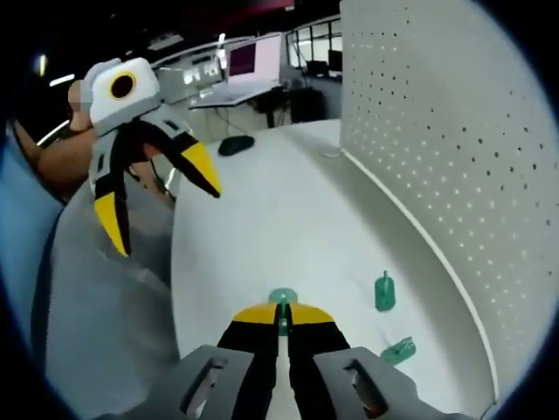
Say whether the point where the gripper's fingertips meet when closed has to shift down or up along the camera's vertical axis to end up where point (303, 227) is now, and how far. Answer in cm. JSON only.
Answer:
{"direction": "up", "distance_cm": 4.1}

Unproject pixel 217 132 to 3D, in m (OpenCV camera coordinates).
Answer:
(-0.408, -0.522, 1.011)

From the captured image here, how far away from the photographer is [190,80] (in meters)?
3.61

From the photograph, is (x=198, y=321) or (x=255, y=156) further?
(x=255, y=156)

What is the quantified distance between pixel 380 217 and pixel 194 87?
222.98 inches

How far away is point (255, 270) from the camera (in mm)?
228

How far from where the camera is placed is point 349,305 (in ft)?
0.61

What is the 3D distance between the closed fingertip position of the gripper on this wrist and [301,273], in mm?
96

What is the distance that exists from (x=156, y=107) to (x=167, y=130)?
0.144ft

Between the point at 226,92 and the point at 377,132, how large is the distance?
640 millimetres

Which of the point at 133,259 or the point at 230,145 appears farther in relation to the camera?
the point at 230,145

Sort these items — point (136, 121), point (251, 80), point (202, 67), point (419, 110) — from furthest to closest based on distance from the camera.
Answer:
point (202, 67) → point (251, 80) → point (419, 110) → point (136, 121)

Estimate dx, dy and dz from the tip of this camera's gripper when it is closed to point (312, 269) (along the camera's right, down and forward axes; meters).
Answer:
(0.025, 0.011, 0.096)

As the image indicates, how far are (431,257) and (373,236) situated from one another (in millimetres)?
104

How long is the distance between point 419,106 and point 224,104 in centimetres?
55.2

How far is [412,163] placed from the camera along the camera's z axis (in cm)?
22.2

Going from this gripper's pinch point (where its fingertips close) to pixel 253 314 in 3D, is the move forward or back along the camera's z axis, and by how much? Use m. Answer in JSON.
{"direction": "back", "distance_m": 0.038}

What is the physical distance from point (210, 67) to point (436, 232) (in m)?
5.73

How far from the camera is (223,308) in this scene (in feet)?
0.64

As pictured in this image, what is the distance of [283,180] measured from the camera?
349 millimetres

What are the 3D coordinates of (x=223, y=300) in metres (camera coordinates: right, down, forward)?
(-0.073, 0.102, 0.202)

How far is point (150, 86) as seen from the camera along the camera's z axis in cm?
10.7

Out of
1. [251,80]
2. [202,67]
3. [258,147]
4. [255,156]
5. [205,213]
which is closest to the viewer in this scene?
[205,213]

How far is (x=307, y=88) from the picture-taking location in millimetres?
2168

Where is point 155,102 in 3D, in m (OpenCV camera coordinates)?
(-0.128, -0.115, 0.126)

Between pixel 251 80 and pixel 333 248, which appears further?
pixel 251 80

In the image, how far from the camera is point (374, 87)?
0.23 metres
